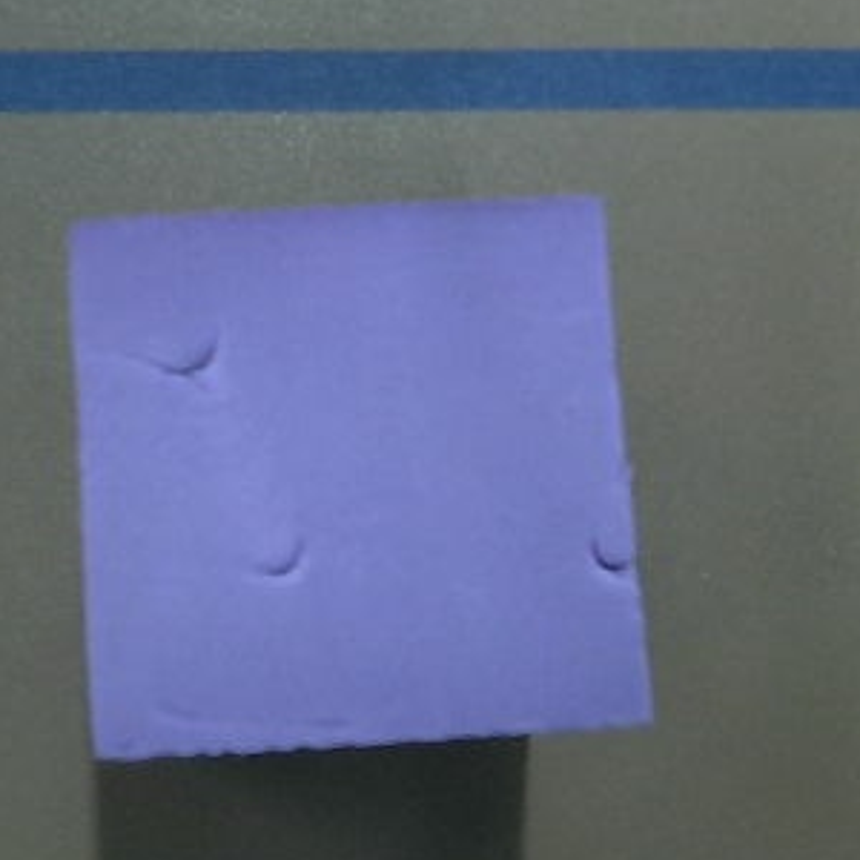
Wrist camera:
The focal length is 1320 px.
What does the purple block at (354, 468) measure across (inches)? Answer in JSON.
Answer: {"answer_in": 2.4}
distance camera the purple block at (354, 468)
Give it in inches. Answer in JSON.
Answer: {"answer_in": 5.8}
